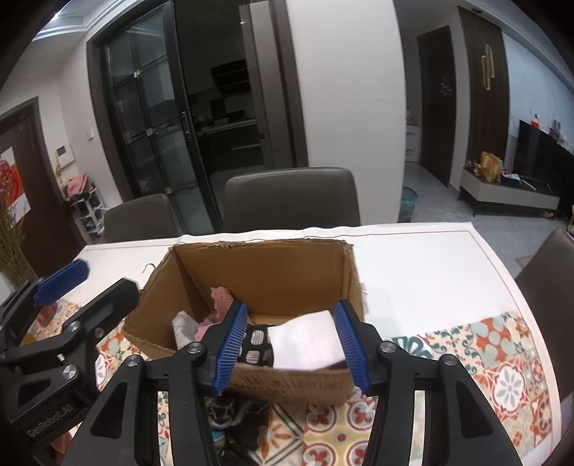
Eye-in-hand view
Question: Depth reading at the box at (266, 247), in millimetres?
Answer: 255

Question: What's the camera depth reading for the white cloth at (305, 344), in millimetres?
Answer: 219

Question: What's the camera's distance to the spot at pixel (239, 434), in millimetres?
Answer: 174

